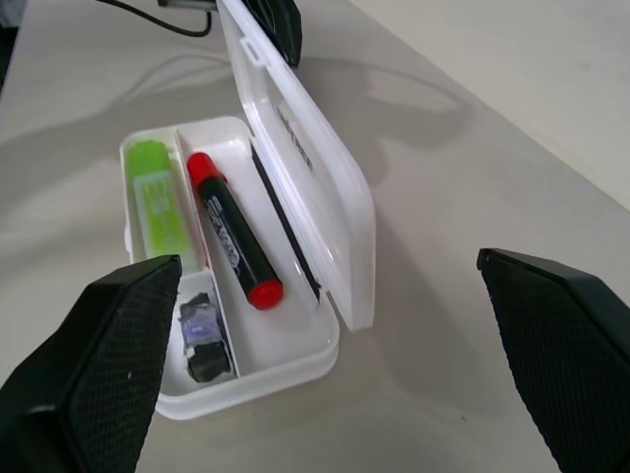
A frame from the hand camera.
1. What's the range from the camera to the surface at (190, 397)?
17.4 cm
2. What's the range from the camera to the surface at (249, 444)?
17.6 cm
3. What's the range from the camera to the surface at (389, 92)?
38.3 cm
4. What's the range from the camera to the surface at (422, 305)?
22.2 cm
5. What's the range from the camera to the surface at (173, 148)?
29.6 cm
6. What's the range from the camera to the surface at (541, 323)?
7.8 cm
